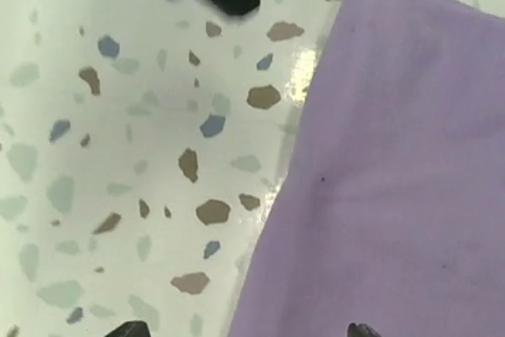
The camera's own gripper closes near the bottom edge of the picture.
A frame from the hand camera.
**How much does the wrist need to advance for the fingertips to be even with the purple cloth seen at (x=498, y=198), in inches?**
5.1in more.

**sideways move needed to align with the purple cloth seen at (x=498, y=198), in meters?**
Maybe 0.126m to the right.

